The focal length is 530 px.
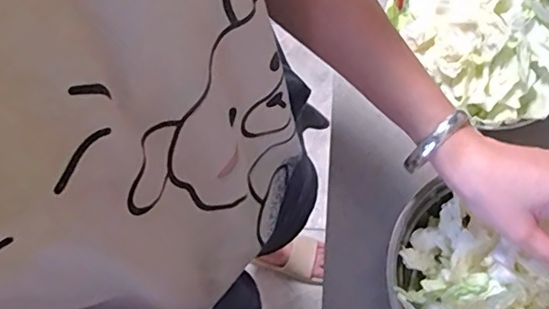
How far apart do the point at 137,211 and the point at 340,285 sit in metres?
0.246

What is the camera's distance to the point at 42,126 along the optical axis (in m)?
0.203

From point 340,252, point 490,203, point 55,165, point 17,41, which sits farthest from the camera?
point 340,252

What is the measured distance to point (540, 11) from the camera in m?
0.443

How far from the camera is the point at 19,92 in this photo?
19.4 centimetres

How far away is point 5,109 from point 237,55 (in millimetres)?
122

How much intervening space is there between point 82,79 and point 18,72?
2.2 cm

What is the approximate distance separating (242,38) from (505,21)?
27.6cm

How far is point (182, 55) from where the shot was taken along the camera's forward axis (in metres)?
0.248

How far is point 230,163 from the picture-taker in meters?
0.349

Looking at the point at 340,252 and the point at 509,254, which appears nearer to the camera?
the point at 509,254

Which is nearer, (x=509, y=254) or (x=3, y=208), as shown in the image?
(x=3, y=208)

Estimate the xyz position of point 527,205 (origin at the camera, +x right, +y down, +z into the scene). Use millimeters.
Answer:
(159, 32, 313)

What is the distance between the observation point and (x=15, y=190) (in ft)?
0.656

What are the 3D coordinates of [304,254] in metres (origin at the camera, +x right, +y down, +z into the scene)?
(0.079, 0.239, 1.278)

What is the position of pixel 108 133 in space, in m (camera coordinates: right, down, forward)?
(-0.065, -0.009, 0.226)

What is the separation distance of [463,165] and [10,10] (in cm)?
25.7

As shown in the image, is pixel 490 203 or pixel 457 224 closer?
pixel 490 203

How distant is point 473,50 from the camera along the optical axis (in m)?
0.451

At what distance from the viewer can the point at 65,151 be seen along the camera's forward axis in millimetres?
212

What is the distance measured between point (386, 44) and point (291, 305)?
1.043m

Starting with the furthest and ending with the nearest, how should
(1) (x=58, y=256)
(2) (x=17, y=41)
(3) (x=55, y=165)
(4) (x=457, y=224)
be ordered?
1. (4) (x=457, y=224)
2. (1) (x=58, y=256)
3. (3) (x=55, y=165)
4. (2) (x=17, y=41)

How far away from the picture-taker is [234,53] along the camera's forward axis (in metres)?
0.283
